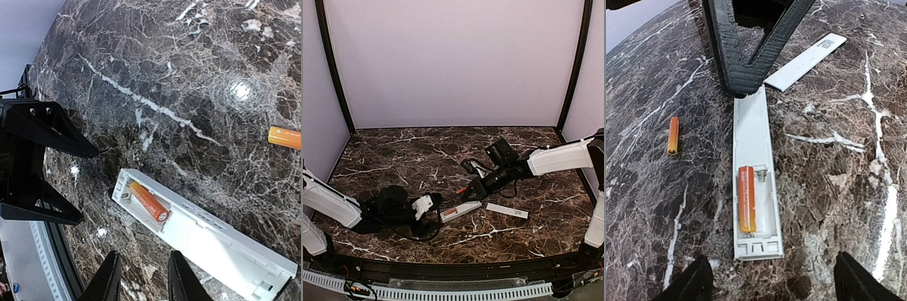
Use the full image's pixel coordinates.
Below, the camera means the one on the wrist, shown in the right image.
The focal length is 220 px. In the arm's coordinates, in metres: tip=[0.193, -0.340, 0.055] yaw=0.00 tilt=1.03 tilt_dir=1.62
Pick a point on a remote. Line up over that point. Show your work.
Remote: pixel (752, 138)
Going straight down, the gripper lands at: (779, 270)
Gap right in the image: about -0.016 m
Gap up in the image: about 0.094 m
Image right, in the arm's axes = (cos(yaw), sin(yaw)) = (cos(0.00), sin(0.00)) = (1.000, 0.000)
Image up, in the arm's axes = (-sin(yaw), cos(yaw)) = (0.000, 1.000)
Move = gap right * image right + gap up * image up = -0.016 * (1.000, 0.000) + 0.094 * (0.000, 1.000) = (-0.016, 0.094) m
Target = tip + move = (0.193, -0.340) + (-0.016, 0.094) = (0.177, -0.246) m
Length of the move = sqrt((-0.016)^2 + 0.094^2) = 0.095 m
Lined up before the move (within 0.02 m)? 0.095 >= 0.02, so no
